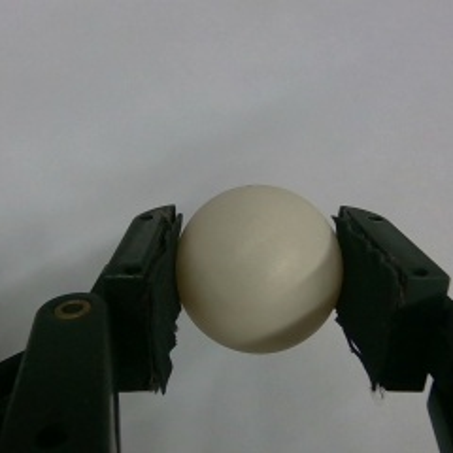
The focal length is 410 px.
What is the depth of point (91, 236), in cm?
19.4
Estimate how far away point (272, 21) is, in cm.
24.7
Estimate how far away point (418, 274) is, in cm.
6.6
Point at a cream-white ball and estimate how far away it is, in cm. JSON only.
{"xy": [259, 253], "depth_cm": 7.6}
